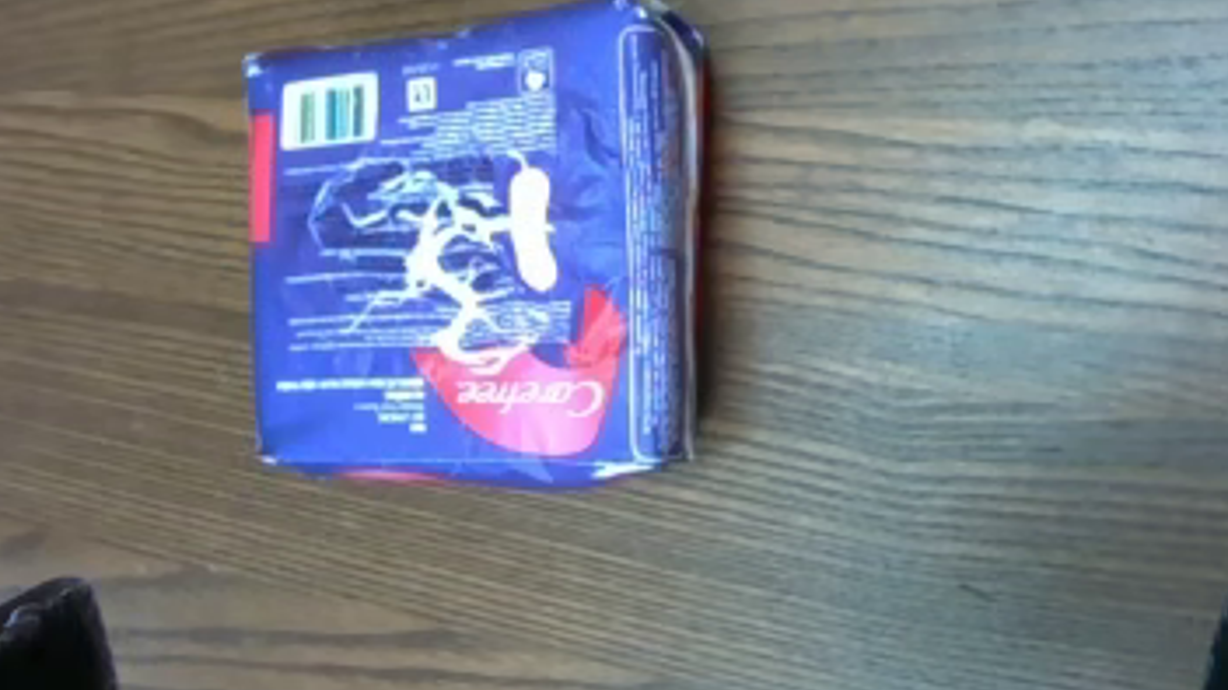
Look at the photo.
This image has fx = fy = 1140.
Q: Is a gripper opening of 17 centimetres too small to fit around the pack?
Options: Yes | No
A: No
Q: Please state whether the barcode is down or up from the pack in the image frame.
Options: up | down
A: up
